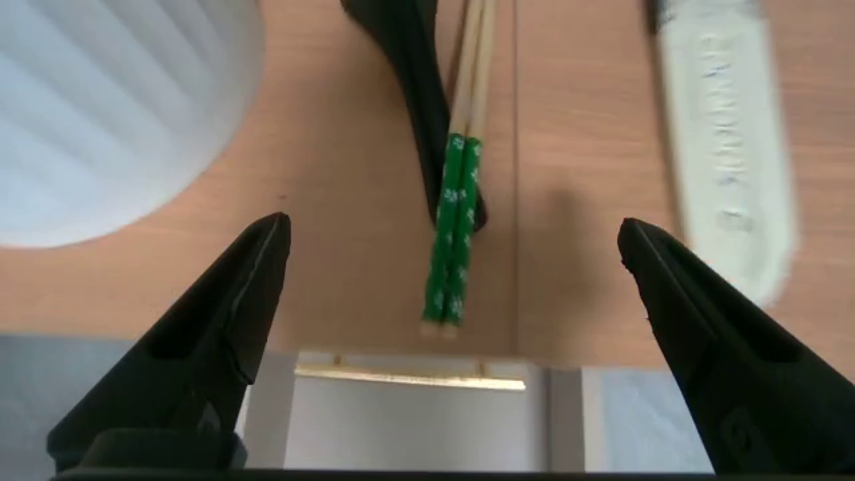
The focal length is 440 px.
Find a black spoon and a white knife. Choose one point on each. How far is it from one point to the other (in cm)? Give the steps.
Black spoon: at (412, 80), depth ~ 18.2 cm
White knife: at (727, 134), depth ~ 18.1 cm
Offset across the image ~ 13.4 cm
Depth offset = 18.2 - 18.1 = 0.1 cm
Straight-line distance = sqrt(offset across the image**2 + depth offset**2) = sqrt(13.4**2 + 0.1**2) = 13.4 cm
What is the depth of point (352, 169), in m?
0.19
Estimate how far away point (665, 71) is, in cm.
19.3
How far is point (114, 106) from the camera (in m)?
0.13
